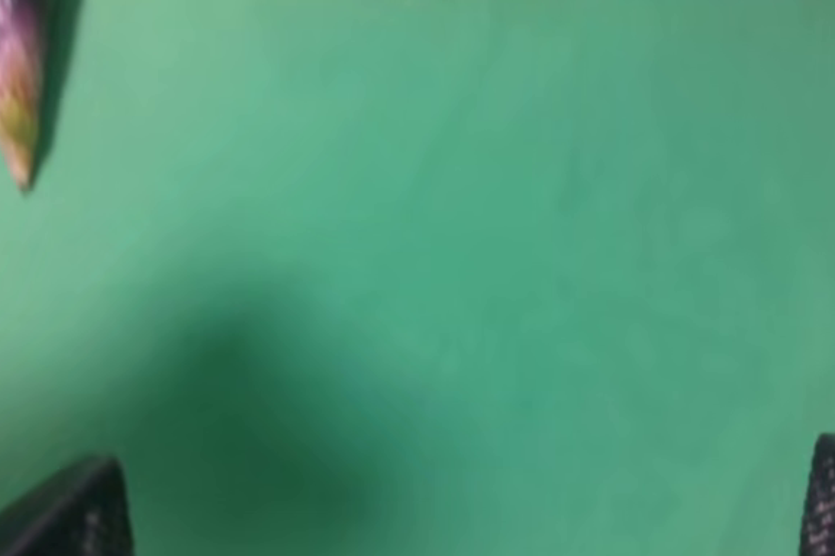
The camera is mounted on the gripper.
Prompt: how far to the green cloth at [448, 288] from the fingertips
Response: About 12.1 inches.

